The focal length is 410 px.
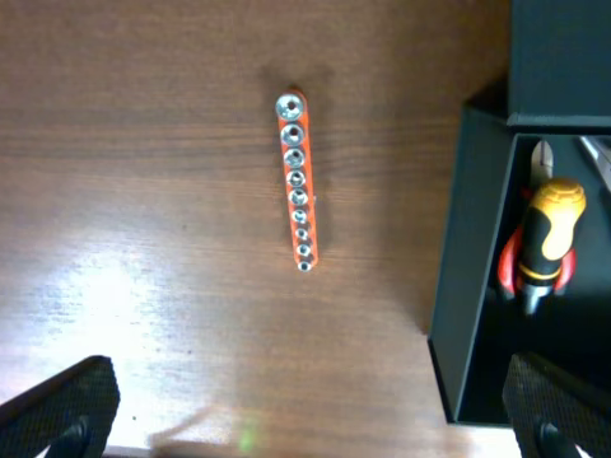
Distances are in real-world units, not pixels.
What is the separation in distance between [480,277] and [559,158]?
106 millimetres

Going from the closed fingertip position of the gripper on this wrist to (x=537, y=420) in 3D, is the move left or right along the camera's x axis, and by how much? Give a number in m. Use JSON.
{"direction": "right", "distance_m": 0.046}

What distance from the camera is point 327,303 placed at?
12.63 inches

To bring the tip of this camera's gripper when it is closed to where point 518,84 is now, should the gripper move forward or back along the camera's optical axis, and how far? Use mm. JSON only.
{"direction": "forward", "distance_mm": 78}

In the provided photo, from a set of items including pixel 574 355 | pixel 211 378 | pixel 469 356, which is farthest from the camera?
pixel 211 378

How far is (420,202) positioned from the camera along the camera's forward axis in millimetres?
279

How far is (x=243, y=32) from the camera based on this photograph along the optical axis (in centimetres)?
24.9

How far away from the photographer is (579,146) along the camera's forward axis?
251mm

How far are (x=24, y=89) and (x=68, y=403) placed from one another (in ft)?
0.912

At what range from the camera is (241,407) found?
1.240 feet

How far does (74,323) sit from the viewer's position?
1.181ft

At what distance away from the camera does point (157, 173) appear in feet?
0.961

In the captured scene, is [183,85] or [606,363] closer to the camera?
[183,85]

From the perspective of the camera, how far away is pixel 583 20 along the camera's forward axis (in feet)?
0.563

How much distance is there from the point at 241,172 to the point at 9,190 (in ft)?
0.593

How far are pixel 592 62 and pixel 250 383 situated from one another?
1.085ft

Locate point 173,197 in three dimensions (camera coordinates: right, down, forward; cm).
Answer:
(-9.5, -2.2, 29.9)

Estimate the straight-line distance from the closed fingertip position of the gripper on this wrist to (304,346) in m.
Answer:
0.254

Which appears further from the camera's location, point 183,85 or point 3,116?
point 3,116

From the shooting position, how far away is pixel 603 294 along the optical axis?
0.948ft

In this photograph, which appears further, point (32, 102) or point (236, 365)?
point (236, 365)

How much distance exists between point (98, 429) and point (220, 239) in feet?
0.732

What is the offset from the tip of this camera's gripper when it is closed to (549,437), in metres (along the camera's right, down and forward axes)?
(0.048, 0.008, -0.014)

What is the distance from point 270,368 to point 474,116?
0.254 metres

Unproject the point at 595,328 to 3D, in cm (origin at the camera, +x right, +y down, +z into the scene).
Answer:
(21.6, 7.5, 30.1)

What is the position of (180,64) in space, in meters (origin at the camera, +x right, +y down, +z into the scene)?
(-0.079, -0.104, 0.261)

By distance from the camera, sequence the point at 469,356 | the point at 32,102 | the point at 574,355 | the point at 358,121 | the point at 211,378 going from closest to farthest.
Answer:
1. the point at 469,356
2. the point at 358,121
3. the point at 32,102
4. the point at 574,355
5. the point at 211,378
